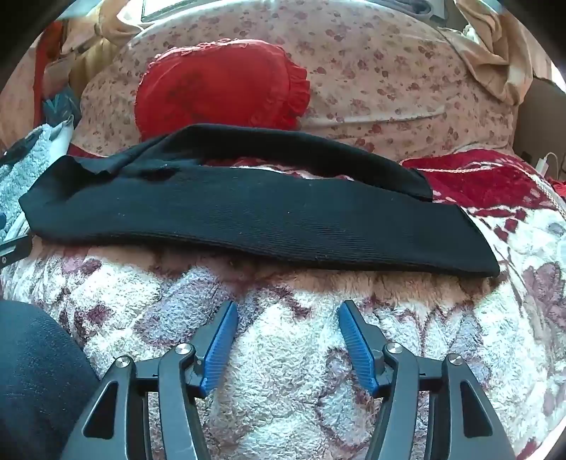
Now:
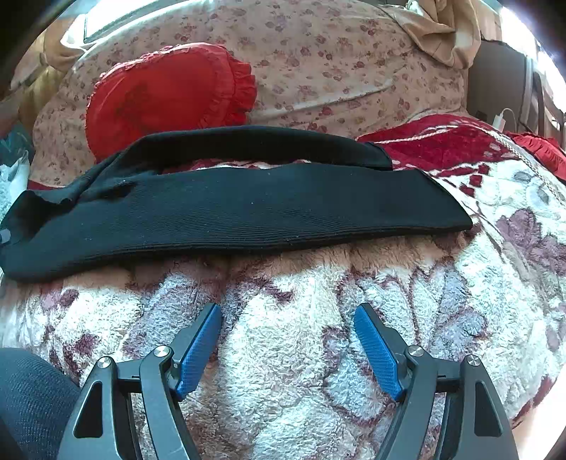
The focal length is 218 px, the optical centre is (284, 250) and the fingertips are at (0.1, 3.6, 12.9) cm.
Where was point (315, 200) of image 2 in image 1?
[351, 220]
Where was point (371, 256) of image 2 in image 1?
[394, 287]
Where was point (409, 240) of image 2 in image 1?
[435, 278]
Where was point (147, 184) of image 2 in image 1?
[189, 172]
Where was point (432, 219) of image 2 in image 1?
[460, 259]
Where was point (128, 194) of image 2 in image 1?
[169, 179]
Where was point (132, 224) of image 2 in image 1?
[168, 209]
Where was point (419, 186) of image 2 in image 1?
[455, 222]
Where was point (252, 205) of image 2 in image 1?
[288, 214]
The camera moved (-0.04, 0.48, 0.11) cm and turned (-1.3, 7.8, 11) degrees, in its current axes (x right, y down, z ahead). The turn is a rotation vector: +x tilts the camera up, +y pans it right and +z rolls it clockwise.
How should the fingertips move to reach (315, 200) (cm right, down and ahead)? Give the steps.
Match in image 1: (351, 220)
Lens distortion: small
With the camera's turn undone = (351, 220) rotated by (1.3, -7.8, -11) degrees = (313, 207)
Disparity in y = 207 - 200 = 7 px, too small to triangulate
Estimated depth: about 15.6 cm
Right of the camera = (x - centre x) * depth / focal length = (315 - 284) * 15.6 / 218 = 2.2 cm
Down from the camera = (y - centre y) * depth / focal length = (200 - 250) * 15.6 / 218 = -3.6 cm
From the fingertips = (right, down, depth) - fingertips = (2.2, -3.6, 15.6) - (0.1, 3.6, 12.9) = (2.1, -7.2, 2.7) cm
If I closed now, would that point be between the fingertips? no
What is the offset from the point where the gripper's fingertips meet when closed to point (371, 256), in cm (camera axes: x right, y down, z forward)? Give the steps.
Match in image 1: (394, 287)
Lens distortion: too large to triangulate
Estimated depth: about 13.9 cm
Right of the camera: about 5.9 cm
Down from the camera: about 0.4 cm
From the fingertips = (right, down, depth) - fingertips = (5.9, 0.4, 13.9) - (0.1, 3.6, 12.9) = (5.8, -3.2, 1.0) cm
If I closed now, would that point be between the fingertips? no
